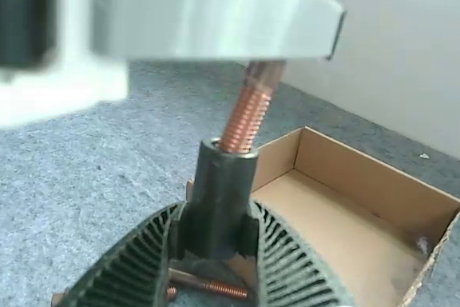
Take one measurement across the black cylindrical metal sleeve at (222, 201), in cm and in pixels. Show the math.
Physical size ≈ 1.8 cm
Opposite edges: (192, 195), (247, 206)
Size in pixels = √((247 − 192)² + (206 − 195)²) = 56 px
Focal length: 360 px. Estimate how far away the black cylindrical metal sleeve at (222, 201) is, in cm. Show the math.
Depth = focal length × physical size ÷ size in pixels = 360 × 1.8 ÷ 56 = 11.6 cm
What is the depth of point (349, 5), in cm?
48.0
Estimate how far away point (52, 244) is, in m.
0.270
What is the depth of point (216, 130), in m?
0.444
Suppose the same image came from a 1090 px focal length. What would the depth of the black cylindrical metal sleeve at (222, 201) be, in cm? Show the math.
Depth = focal length × physical size ÷ size in pixels = 1090 × 1.8 ÷ 56 = 35.0 cm
